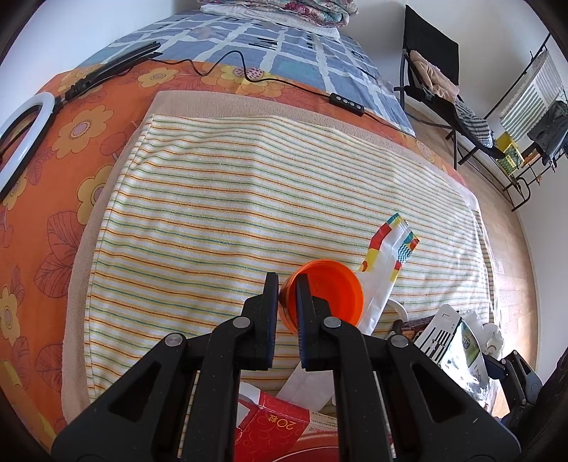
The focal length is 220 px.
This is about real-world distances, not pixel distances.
pixel column 258, row 236 → pixel column 293, row 277 length: 6.5 cm.
distance between pixel column 180, row 294 and pixel column 287, row 177: 13.5 cm.
camera depth of pixel column 309, row 403: 12.1 cm.
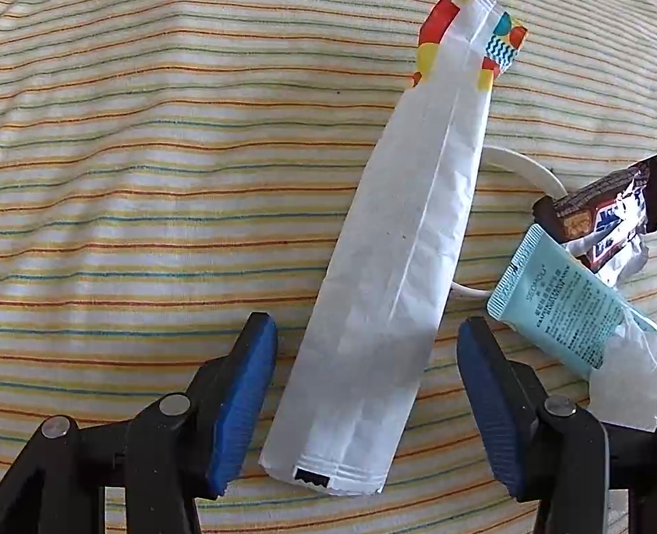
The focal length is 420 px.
pixel column 471, row 480 → pixel column 118, row 339 length: 12.3 cm.
distance between pixel column 33, row 48 and pixel column 90, row 434: 16.9 cm.
camera depth of pixel column 90, row 434: 7.7 cm.
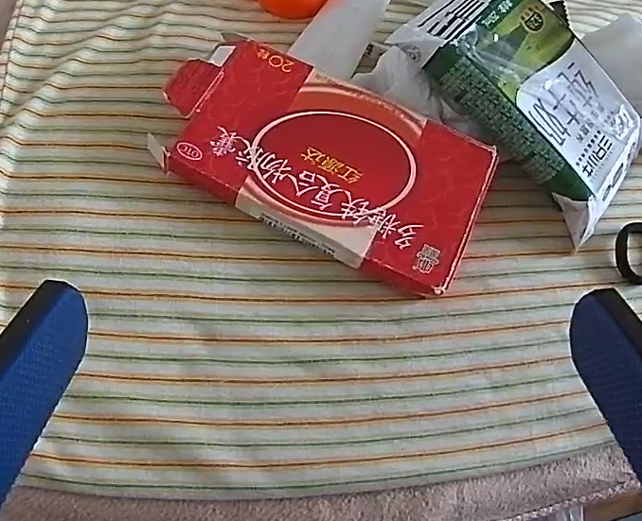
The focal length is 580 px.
pixel column 349, row 21 → pixel column 561, row 259 length: 16.9 cm.
distance between pixel column 608, row 120 and pixel column 453, row 351: 14.6 cm.
camera depth of pixel column 561, row 259: 27.9 cm.
